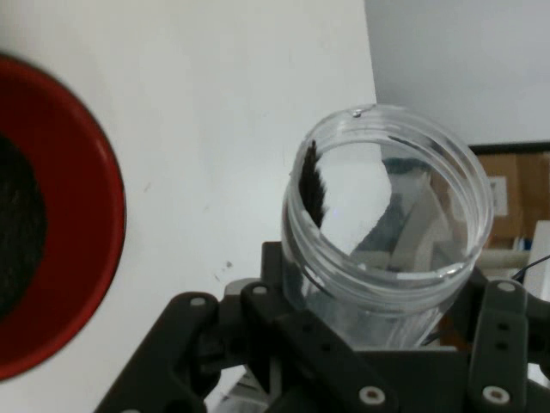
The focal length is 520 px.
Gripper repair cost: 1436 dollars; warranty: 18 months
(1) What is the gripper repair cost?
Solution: 1436 dollars
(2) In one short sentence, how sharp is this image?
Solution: The image is somewhat soft and grainy.
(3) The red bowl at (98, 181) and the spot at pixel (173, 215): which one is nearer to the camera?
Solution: The red bowl at (98, 181) sits closer.
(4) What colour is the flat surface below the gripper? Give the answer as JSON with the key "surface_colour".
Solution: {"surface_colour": "white"}
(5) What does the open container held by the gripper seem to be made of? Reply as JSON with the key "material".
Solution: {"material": "clear plastic or glass"}
